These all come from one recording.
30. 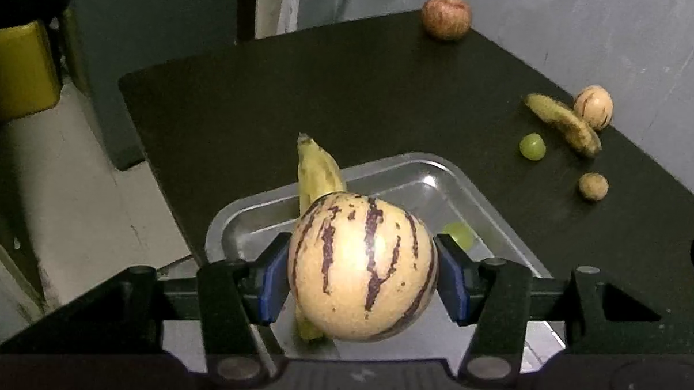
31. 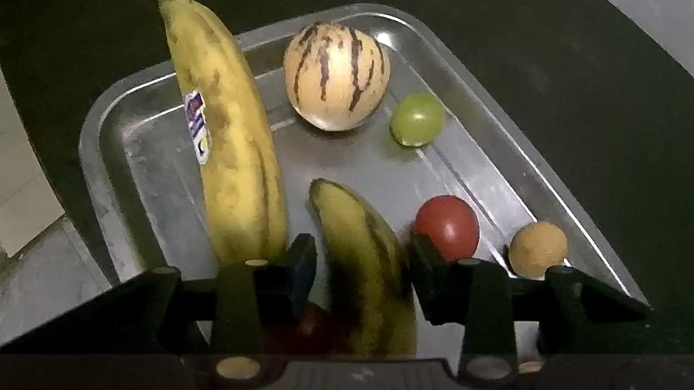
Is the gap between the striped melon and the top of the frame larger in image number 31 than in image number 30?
no
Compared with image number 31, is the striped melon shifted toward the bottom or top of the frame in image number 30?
bottom
